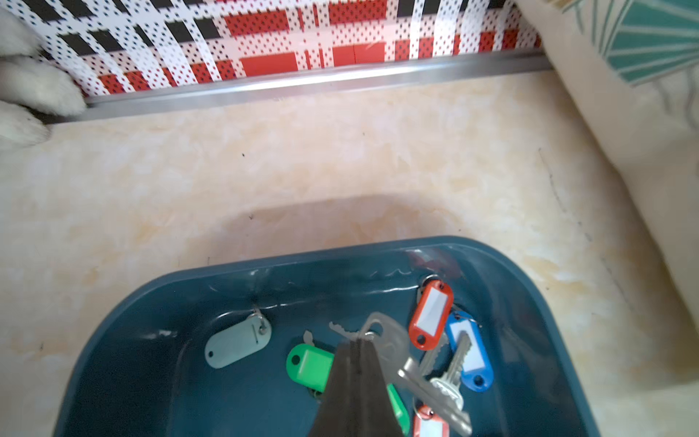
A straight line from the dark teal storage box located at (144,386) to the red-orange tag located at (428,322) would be 18.7 cm long.
